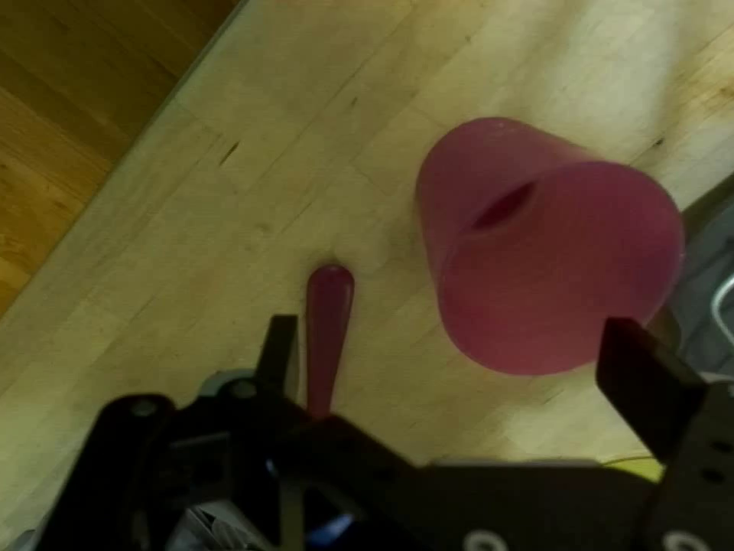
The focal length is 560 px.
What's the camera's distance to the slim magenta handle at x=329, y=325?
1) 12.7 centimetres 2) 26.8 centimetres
2)
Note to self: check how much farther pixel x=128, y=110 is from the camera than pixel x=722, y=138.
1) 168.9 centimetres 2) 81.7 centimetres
2)
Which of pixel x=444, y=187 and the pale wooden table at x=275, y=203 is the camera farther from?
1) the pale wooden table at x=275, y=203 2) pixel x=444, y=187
1)
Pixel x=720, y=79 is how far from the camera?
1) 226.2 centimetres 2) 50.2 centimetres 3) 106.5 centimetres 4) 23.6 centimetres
4)
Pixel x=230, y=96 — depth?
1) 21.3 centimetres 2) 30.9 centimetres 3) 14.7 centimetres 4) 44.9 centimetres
1)
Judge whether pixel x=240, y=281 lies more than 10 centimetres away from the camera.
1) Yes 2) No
1)
